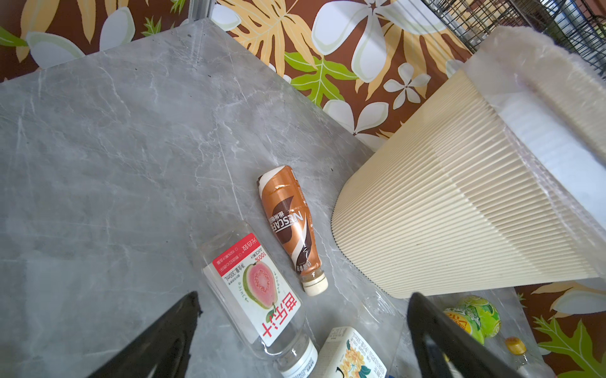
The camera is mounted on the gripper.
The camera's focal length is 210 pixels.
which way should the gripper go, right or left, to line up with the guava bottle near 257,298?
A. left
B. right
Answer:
A
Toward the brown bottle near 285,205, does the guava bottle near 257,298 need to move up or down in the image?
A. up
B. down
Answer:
A
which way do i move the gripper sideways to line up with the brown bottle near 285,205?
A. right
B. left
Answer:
B
